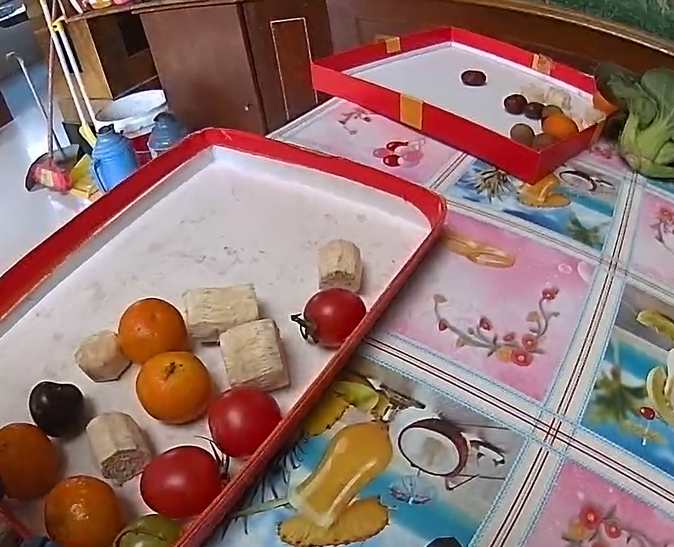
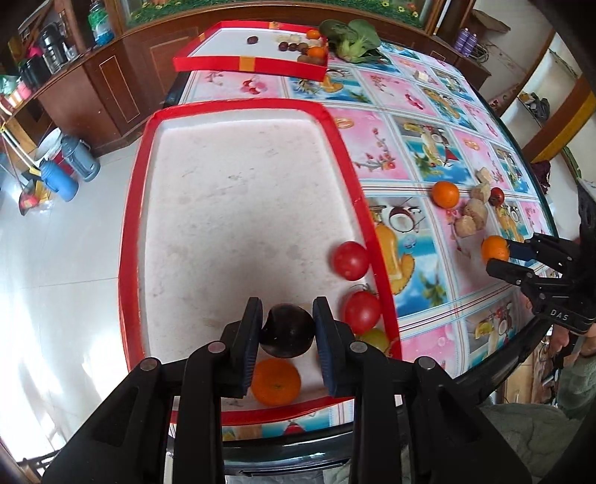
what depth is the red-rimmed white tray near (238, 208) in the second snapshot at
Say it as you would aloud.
Twenty centimetres
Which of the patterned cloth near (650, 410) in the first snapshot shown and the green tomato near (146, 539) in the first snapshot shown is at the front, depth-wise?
The green tomato
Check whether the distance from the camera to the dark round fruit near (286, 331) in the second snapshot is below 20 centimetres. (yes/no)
Yes
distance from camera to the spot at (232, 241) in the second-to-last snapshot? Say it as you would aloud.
Thirty-four centimetres
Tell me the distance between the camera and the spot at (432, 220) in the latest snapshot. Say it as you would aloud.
Twenty-three centimetres
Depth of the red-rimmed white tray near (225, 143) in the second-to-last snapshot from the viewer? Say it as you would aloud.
Forty centimetres
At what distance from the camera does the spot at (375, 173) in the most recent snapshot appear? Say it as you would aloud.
Twenty-four centimetres
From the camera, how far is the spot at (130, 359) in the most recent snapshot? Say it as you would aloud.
Twelve centimetres
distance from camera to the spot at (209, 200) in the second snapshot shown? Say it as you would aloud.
Twenty centimetres
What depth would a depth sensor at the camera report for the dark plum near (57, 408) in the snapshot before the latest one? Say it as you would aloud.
Twenty-one centimetres
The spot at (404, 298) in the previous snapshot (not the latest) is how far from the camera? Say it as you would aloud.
Thirty centimetres
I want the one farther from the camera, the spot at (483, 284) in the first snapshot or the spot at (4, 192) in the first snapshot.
The spot at (4, 192) in the first snapshot
